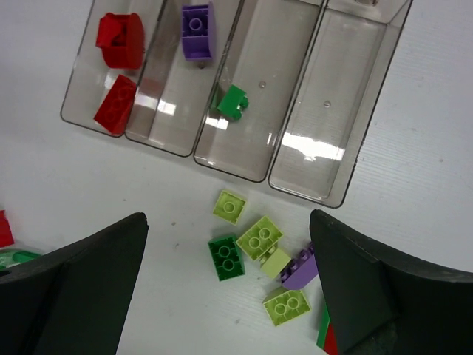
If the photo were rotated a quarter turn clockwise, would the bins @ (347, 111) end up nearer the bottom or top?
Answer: bottom
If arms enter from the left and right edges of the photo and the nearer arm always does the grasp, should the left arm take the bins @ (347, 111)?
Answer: no
